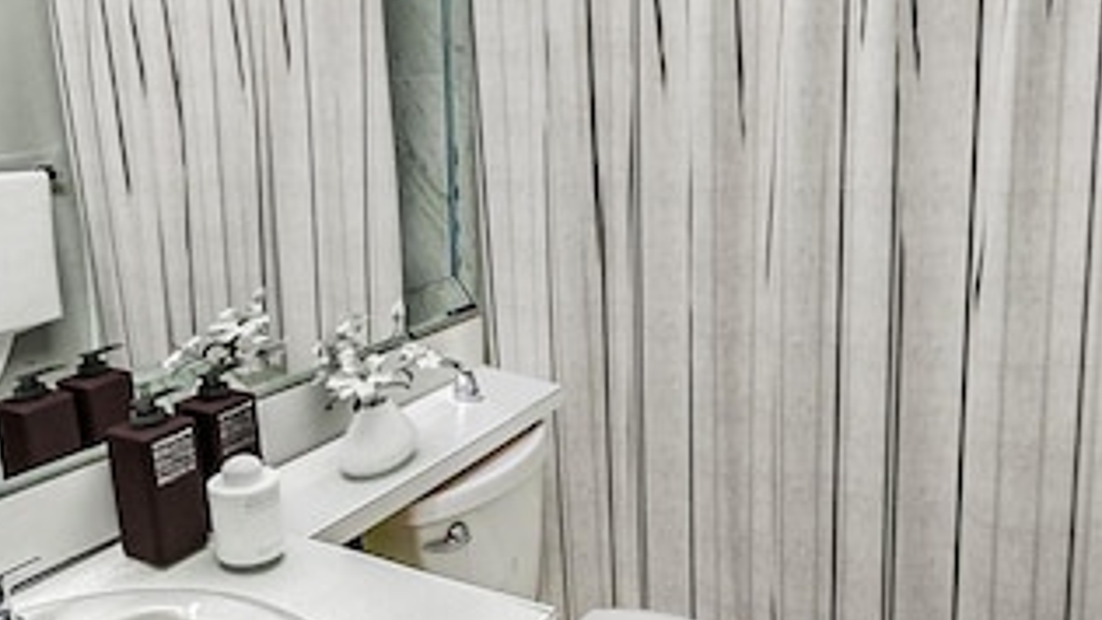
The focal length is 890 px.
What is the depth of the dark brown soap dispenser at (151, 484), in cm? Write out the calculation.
Opposite edges: (145, 401), (171, 567)
Real span ≈ 19.6 cm
Apparent span = √((171 - 145)² + (567 - 401)²) = 168 px
Distance from the camera = focal length × real span / apparent span = 890 × 19.6 / 168 = 103.8 cm
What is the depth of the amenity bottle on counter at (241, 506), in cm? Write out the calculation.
Opposite edges: (243, 453), (250, 572)
Real span ≈ 13.6 cm
Apparent span = √((250 - 243)² + (572 - 453)²) = 119 px
Distance from the camera = focal length × real span / apparent span = 890 × 13.6 / 119 = 101.7 cm
